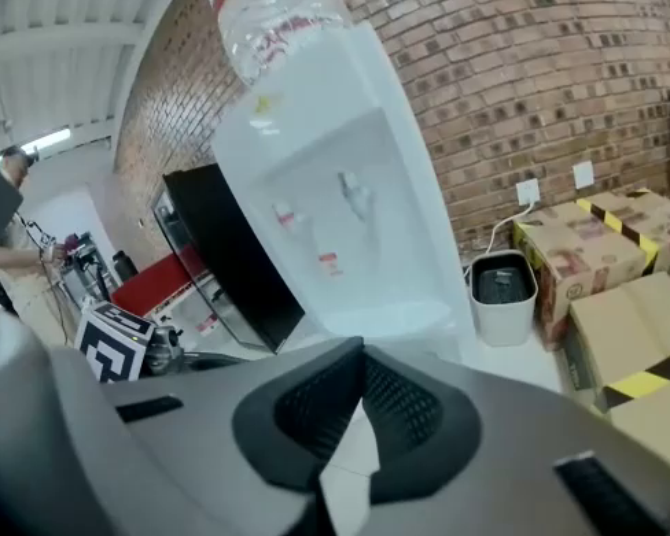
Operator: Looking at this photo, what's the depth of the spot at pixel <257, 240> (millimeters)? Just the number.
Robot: 1131
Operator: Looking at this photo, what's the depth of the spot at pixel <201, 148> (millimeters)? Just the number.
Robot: 1081
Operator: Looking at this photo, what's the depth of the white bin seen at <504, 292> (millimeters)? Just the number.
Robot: 550
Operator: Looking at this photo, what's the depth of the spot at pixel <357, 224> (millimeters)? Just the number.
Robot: 267
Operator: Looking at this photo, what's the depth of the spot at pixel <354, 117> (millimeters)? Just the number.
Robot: 181
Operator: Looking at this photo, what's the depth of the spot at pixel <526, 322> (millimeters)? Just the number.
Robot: 456
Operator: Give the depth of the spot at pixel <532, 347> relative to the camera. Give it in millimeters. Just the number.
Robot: 475
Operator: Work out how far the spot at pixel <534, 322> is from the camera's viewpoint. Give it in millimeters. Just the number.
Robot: 496
